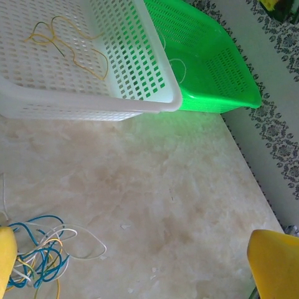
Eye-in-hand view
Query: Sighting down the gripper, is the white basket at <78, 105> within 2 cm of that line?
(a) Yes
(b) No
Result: (b) No
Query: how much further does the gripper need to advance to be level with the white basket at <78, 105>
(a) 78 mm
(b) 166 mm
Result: (b) 166 mm
